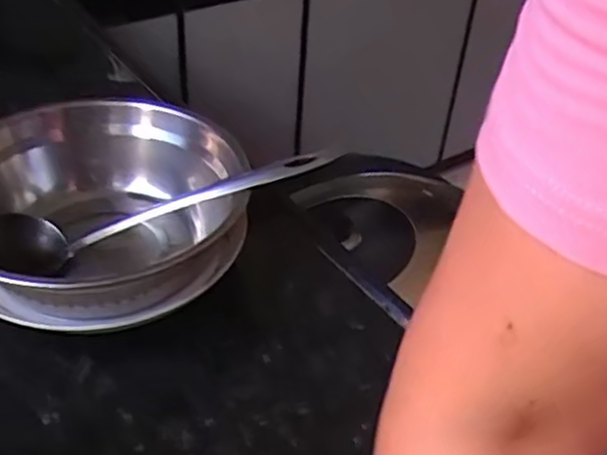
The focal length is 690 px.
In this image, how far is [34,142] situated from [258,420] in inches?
10.26

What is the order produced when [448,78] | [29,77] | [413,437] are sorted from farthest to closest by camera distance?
[448,78], [29,77], [413,437]

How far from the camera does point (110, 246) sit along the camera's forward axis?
478 millimetres

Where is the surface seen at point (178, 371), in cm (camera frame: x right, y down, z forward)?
(-7.7, 8.9, 42.2)

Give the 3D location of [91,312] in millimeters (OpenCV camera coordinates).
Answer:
(-136, 54, 437)

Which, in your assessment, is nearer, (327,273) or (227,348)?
(227,348)

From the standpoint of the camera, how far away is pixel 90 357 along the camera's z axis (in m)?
0.423

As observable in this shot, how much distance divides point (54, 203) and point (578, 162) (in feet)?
1.346

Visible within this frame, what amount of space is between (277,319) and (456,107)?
4.545 ft

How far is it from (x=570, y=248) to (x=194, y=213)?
316 millimetres

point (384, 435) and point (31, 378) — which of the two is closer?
point (384, 435)

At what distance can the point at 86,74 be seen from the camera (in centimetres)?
106.2

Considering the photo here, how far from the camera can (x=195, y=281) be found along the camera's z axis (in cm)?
46.1

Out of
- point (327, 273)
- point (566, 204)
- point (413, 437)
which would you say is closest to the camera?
point (566, 204)

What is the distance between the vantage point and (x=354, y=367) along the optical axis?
0.443 meters

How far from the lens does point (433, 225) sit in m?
0.989

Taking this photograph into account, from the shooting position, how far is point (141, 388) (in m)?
0.412

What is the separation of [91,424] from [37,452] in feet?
0.104

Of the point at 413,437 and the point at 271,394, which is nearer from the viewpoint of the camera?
the point at 413,437

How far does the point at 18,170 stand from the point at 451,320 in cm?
34.3

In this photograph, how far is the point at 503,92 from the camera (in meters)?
0.224

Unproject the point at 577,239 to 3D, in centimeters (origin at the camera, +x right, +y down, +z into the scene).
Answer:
(7.4, 0.3, 18.8)

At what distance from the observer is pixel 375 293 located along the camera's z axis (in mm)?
487
